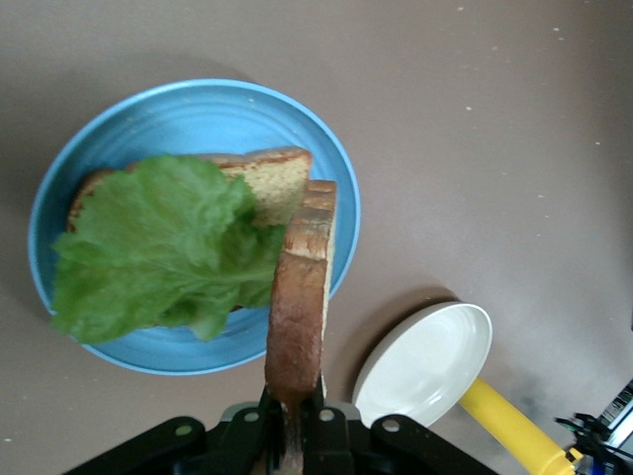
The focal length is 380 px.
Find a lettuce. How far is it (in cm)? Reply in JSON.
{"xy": [163, 248], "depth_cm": 19.2}
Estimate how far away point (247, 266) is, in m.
0.21
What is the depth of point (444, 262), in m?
0.40
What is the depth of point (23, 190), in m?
0.20
